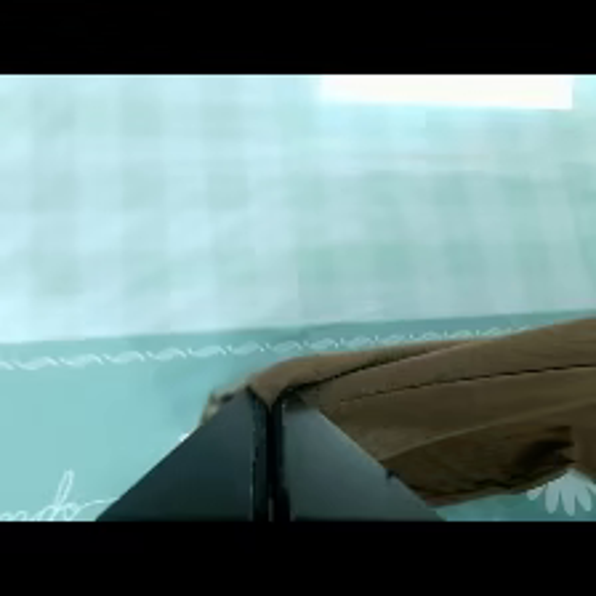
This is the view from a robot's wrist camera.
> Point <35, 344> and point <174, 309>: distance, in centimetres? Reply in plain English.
Going straight from point <35, 344> to point <174, 309> covers 11.3 centimetres.
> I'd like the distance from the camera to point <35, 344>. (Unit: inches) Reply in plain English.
In this image, the depth of point <35, 344> is roughly 20.0 inches.
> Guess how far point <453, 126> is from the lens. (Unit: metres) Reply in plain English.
The camera is separated from point <453, 126> by 0.663 metres.
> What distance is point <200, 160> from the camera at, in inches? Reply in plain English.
Point <200, 160> sits 23.1 inches from the camera.
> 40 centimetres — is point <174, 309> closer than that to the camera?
No.
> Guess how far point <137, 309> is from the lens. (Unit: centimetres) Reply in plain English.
Point <137, 309> has a depth from the camera of 53.4 centimetres.
